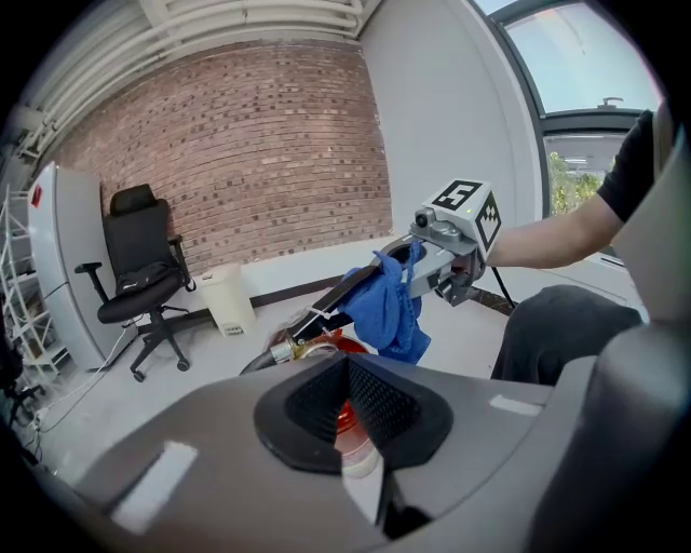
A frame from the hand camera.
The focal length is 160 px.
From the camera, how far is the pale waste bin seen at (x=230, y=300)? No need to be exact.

About 0.79 m.

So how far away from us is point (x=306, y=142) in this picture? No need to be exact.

Estimated at 1.05 m.

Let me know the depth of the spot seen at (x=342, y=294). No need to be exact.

Somewhere near 0.16 m.

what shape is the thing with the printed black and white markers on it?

Roughly a cube

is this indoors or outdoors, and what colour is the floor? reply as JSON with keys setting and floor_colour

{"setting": "indoors", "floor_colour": "white"}

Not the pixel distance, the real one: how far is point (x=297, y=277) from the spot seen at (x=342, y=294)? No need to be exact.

It comes to 1.18 m.

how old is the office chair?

Can't tell from a photo

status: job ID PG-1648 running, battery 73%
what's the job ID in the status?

The job ID is PG-1648.

